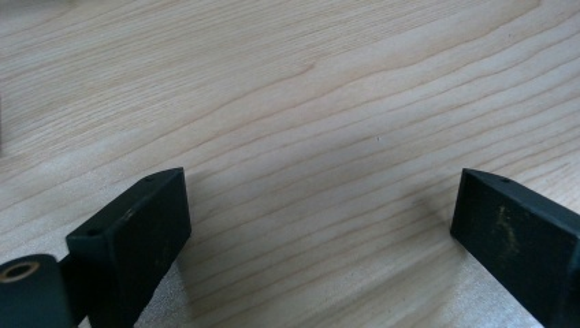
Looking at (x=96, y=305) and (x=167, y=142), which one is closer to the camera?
(x=96, y=305)

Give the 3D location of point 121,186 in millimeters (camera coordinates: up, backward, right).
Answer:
(-9, -122, -70)

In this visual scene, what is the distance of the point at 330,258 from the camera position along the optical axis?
11.4 centimetres

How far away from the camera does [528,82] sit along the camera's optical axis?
14.0 cm

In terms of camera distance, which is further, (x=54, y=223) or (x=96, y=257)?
(x=54, y=223)

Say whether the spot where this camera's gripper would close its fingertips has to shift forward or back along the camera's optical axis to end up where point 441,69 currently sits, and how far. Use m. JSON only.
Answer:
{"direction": "forward", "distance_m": 0.029}

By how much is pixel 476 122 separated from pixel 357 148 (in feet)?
0.185

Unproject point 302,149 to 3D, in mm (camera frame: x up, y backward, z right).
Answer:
(6, -128, 5)

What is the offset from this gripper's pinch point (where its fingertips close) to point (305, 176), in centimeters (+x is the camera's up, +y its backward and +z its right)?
(0.2, -1.0, -0.3)

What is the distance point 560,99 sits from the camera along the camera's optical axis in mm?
137

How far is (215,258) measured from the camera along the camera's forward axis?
11.4cm

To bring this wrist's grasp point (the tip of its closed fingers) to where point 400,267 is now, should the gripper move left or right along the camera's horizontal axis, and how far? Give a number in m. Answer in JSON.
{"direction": "right", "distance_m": 0.033}

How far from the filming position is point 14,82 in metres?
0.137

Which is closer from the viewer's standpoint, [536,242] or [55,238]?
[536,242]

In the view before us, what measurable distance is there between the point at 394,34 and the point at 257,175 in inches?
3.91

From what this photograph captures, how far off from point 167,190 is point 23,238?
8.1cm

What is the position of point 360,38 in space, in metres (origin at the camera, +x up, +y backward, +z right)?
(0.063, -0.148, 0.035)

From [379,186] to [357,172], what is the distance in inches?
0.42

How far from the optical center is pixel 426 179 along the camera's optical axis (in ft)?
0.408

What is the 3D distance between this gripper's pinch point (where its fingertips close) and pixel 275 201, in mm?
19

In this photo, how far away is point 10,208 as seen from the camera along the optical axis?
117mm

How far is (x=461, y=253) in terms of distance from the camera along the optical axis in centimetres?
11.6

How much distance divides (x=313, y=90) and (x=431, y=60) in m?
0.060

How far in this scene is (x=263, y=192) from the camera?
0.400ft

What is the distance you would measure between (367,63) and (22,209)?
160 mm
